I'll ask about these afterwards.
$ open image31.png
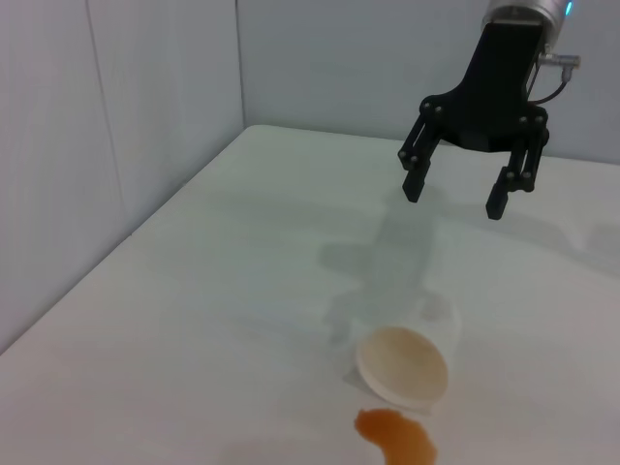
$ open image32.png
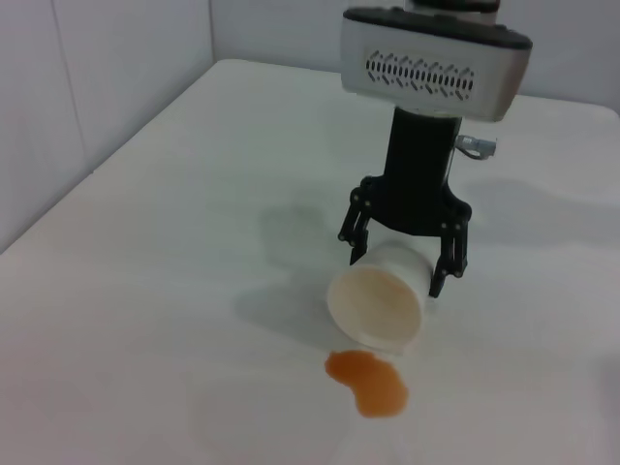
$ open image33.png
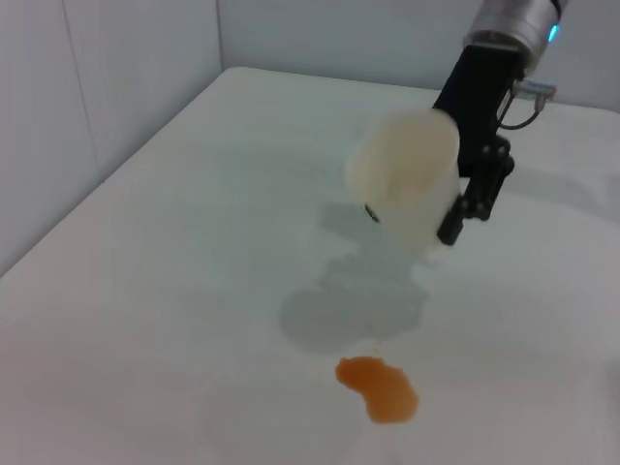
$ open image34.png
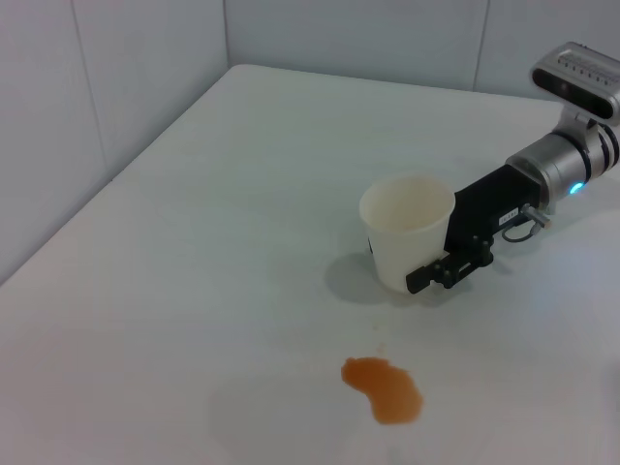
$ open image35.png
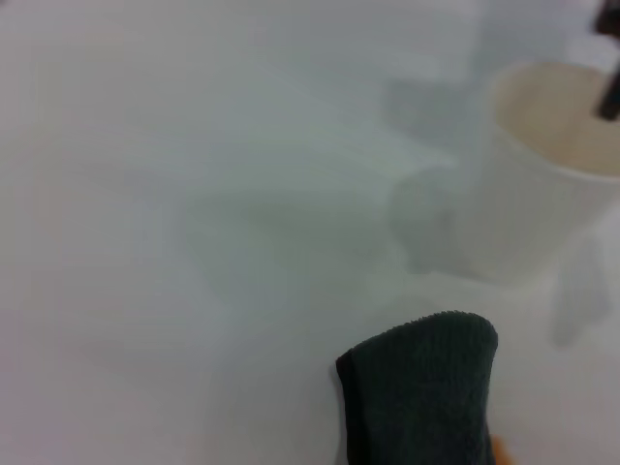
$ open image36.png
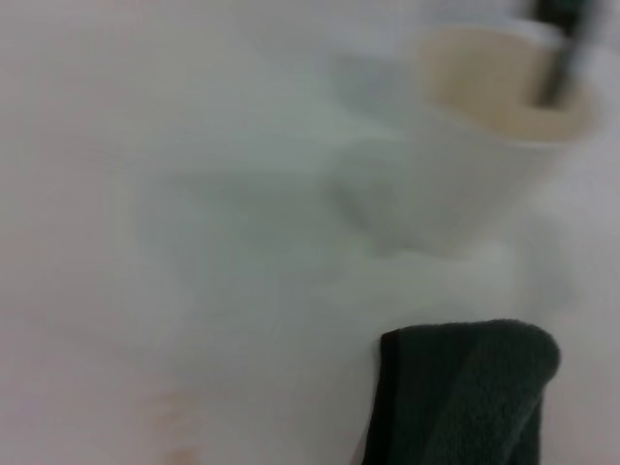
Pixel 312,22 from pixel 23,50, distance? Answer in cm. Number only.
16.8
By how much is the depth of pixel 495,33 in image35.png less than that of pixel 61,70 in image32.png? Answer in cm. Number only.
15.2
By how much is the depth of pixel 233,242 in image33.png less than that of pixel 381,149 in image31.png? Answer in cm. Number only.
34.2
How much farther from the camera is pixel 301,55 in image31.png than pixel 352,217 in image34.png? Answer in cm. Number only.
29.6
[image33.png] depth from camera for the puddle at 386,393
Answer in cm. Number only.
43.1
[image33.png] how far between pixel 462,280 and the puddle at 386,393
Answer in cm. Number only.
15.4
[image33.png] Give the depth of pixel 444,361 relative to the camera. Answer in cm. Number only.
45.9
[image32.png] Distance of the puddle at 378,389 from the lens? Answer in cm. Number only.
42.3
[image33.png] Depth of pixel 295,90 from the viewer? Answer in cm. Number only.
88.6
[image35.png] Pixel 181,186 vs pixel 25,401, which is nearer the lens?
pixel 25,401
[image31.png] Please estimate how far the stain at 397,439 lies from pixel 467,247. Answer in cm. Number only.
29.5
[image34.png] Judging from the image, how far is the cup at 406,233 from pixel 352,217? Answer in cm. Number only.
15.8
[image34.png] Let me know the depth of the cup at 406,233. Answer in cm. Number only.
46.4
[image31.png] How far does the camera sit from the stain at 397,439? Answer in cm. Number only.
44.0
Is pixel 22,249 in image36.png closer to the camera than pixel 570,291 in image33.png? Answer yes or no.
Yes
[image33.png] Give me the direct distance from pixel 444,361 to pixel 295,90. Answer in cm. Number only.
54.5
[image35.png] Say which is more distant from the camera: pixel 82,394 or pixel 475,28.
pixel 475,28
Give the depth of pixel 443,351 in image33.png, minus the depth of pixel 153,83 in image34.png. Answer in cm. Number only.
-25.8
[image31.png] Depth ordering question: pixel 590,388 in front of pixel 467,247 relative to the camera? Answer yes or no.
Yes
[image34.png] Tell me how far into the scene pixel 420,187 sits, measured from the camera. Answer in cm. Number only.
50.6
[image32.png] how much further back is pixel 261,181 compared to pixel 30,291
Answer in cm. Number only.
16.0
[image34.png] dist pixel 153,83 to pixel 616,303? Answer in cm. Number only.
55.7
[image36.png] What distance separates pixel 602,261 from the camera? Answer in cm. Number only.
29.1
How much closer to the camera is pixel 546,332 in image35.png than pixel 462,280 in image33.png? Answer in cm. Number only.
27.1
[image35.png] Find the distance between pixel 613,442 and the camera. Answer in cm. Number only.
23.8
